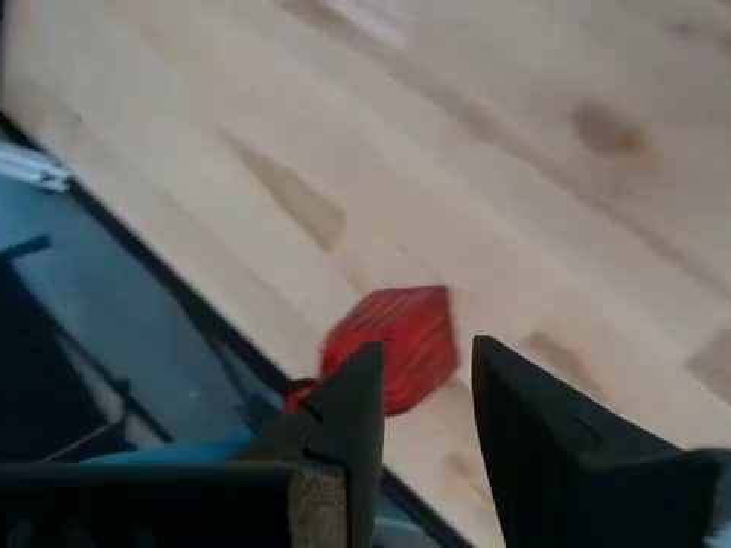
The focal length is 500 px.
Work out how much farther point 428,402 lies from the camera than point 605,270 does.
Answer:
2.8 inches
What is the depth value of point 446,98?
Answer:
10.2 inches
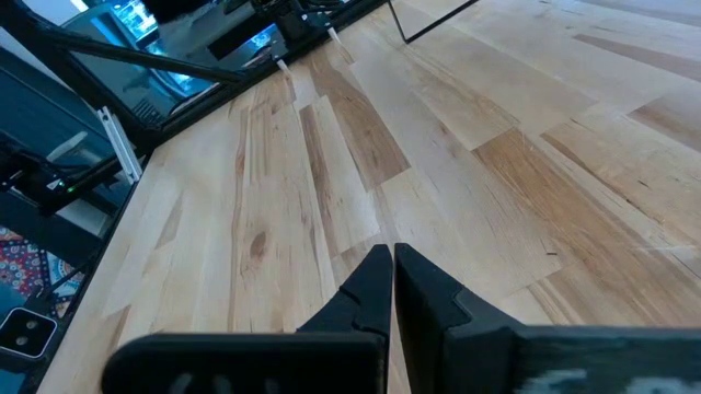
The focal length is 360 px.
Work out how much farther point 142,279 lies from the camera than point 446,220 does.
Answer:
5.4 inches
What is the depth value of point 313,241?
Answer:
11.5 inches
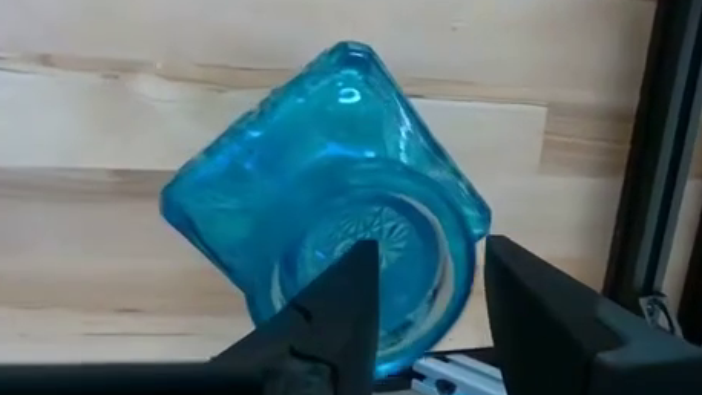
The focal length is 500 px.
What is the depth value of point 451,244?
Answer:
4.3 inches
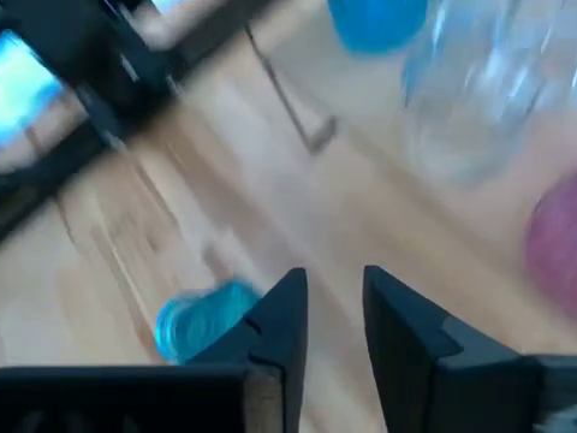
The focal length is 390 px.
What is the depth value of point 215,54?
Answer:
21.0 inches
